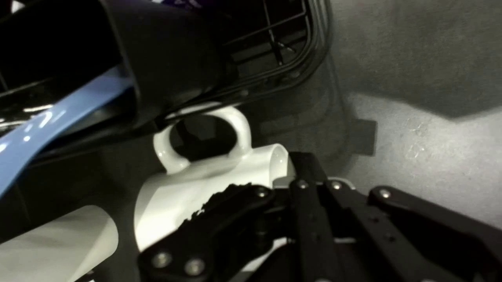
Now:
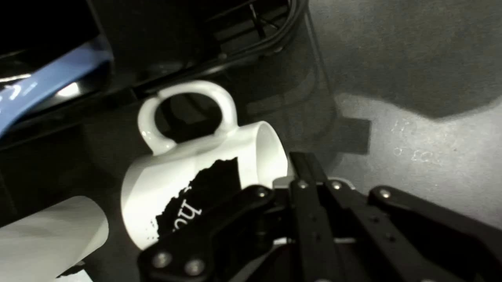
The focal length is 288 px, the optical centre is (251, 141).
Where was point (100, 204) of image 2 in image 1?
[111, 214]
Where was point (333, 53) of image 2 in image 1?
[349, 76]
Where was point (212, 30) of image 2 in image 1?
[230, 51]
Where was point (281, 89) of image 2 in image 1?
[295, 110]
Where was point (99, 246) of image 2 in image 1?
[108, 256]
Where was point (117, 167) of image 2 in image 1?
[128, 178]
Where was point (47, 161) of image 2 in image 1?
[59, 169]
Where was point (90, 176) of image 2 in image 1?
[101, 186]
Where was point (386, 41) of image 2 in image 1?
[402, 67]
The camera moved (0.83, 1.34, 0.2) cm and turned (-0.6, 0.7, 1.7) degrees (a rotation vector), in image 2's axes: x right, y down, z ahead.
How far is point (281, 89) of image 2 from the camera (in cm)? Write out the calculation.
Same point in image 1: (295, 110)
Lens distortion: small
With the camera's turn undone = (295, 110) rotated by (0.6, -0.7, -1.7) degrees = (290, 106)
Disparity in y = 106 − 89 = 17 px
Pixels from centre = 106 − 141 = -35 px
Depth = (focal length × move down − pixels from centre × move ahead) ÷ disparity = (288 × 1.34 − (-35) × 0.2) ÷ 17 = (385.92 − (-7)) ÷ 17 = 392.92 ÷ 17 = 23.1 cm
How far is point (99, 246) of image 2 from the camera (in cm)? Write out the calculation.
Same point in image 1: (108, 256)
Lens distortion: small
With the camera's turn undone = (108, 256) rotated by (0.6, -0.7, -1.7) degrees = (108, 257)
Disparity in y = 257 − 246 = 11 px
Pixels from centre = 257 − 141 = 116 px
Depth = (focal length × move down − pixels from centre × move ahead) ÷ disparity = (288 × 1.34 − 116 × 0.2) ÷ 11 = (385.92 − 23.2) ÷ 11 = 362.72 ÷ 11 = 33.0 cm
